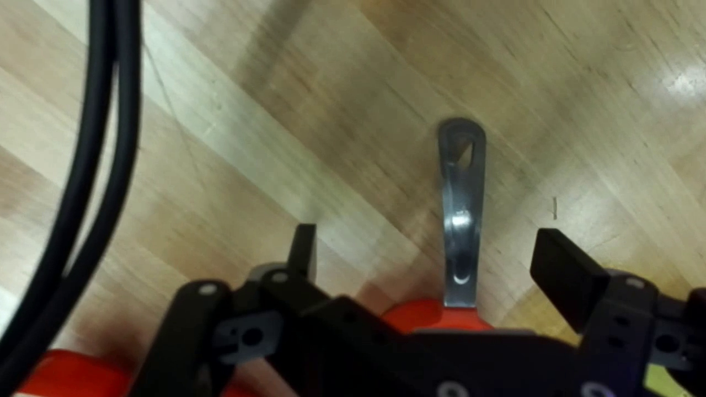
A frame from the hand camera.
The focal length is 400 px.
The range from the camera to the spot at (627, 154) is 181 mm.
The range from the camera to the spot at (197, 76) is 154 mm.
The range from the camera to the spot at (533, 303) is 199 mm.
The range from the camera to the spot at (351, 167) is 171 mm.
The range from the camera to the spot at (297, 204) is 173 mm.
The range from the camera to the spot at (229, 194) is 169 mm.
The camera is separated from the spot at (505, 297) by 197 mm.
